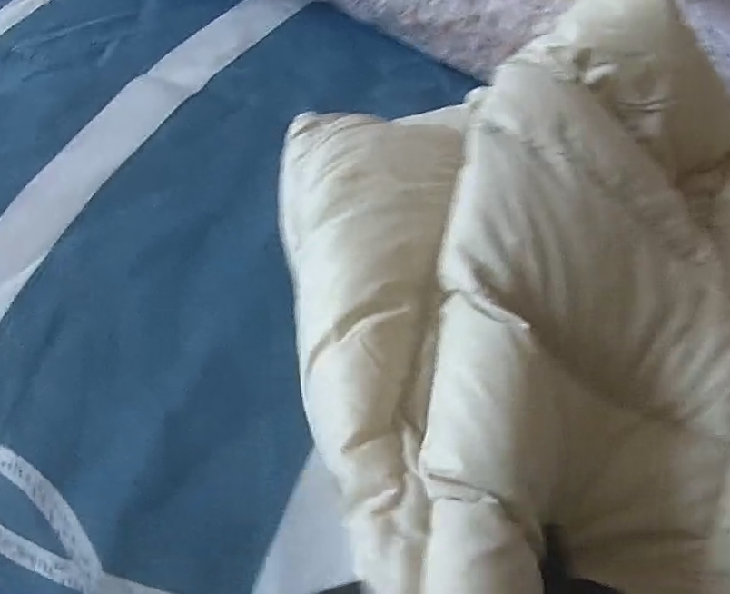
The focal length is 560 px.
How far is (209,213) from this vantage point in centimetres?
17.8

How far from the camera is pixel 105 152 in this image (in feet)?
0.607

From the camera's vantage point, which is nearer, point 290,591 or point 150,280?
point 290,591

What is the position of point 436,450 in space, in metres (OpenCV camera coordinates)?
(0.013, 0.028, 0.101)

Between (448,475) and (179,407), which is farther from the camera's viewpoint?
(179,407)

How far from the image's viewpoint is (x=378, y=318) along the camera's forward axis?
0.381 ft

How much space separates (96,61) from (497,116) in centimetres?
17.7

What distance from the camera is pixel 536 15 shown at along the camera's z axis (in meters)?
0.203

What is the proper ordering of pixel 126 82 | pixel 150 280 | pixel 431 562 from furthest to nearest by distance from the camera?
pixel 126 82 → pixel 150 280 → pixel 431 562

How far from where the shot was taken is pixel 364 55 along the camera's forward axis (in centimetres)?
23.4

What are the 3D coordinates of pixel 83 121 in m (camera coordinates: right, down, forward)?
(-0.110, -0.072, 0.191)

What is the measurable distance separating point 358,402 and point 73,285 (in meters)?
0.104

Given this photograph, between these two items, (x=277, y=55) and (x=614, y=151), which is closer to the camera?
(x=614, y=151)

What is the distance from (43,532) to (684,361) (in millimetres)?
178

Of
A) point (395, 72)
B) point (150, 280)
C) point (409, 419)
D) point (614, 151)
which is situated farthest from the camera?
point (395, 72)

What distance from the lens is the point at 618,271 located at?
0.131m

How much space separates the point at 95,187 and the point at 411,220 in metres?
0.118

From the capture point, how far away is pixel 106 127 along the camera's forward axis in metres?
0.191

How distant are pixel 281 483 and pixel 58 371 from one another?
0.073 meters

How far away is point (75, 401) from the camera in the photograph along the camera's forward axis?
0.461 ft

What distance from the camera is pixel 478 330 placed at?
0.368 ft

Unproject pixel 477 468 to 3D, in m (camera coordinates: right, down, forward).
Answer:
(0.020, 0.031, 0.097)

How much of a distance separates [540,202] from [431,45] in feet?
0.451
